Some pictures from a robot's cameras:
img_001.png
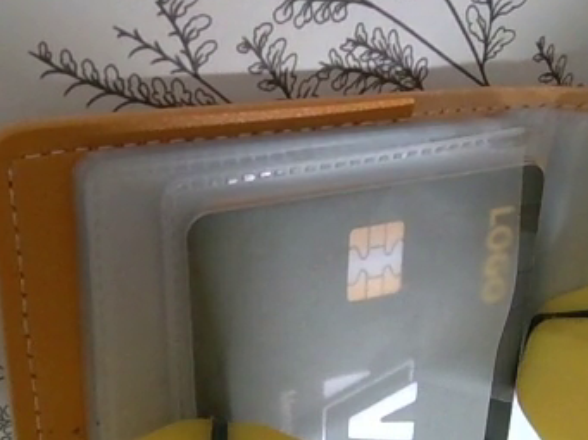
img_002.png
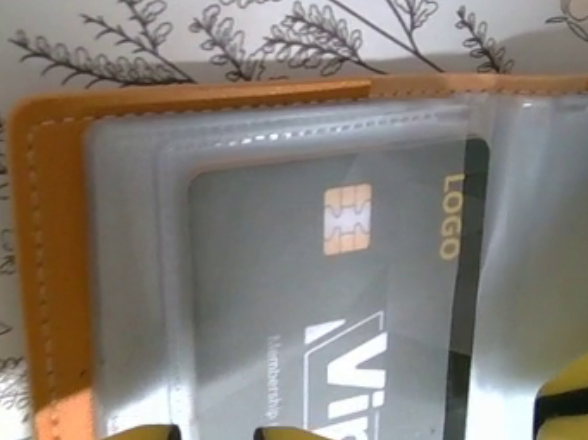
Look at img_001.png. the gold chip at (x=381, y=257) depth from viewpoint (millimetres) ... 97
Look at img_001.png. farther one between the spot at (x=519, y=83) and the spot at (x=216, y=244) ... spot at (x=519, y=83)
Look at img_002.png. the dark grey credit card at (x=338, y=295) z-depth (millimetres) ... 115
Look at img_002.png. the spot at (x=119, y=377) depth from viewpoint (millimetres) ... 104
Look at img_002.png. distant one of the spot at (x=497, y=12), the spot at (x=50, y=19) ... spot at (x=497, y=12)
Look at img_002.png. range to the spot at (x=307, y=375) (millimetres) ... 116
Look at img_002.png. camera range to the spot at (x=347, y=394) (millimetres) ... 121
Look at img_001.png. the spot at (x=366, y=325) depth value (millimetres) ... 100
